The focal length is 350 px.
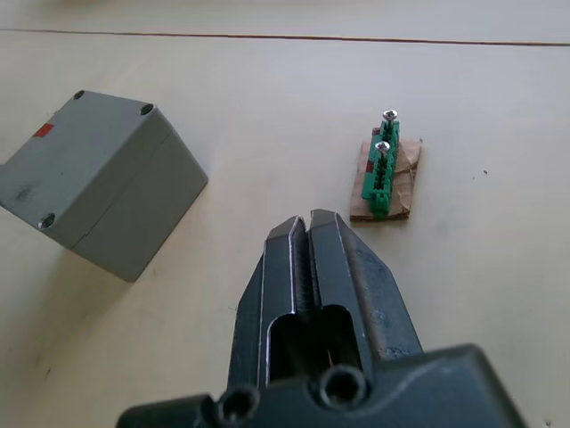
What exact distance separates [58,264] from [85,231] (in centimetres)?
7.4

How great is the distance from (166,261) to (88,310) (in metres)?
0.049

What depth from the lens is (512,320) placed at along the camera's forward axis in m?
0.120

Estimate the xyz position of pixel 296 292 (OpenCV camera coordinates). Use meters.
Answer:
(0.002, 0.016, 0.068)

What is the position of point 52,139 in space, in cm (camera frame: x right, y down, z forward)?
(-11.9, -3.7, 17.5)

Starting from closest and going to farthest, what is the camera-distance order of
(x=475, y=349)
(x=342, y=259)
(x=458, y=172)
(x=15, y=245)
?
(x=475, y=349)
(x=342, y=259)
(x=458, y=172)
(x=15, y=245)

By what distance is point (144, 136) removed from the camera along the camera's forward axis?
161 mm

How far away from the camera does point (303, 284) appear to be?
0.233 ft

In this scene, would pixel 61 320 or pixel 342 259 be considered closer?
pixel 342 259

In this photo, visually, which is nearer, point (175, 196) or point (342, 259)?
point (342, 259)

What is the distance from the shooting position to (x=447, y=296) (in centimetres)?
13.0

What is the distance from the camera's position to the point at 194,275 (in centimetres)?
17.5

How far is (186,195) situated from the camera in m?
0.194

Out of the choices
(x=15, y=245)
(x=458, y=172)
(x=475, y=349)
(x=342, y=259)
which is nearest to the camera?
(x=475, y=349)

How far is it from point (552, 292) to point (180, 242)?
0.544 feet

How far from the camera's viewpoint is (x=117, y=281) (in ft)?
0.615

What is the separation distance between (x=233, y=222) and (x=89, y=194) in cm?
6.8

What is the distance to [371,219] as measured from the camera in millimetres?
156

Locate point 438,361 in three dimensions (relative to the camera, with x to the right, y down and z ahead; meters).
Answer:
(0.021, 0.021, 0.048)

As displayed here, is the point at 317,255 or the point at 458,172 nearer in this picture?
the point at 317,255

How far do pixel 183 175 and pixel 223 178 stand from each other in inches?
0.94

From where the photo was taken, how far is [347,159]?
177mm
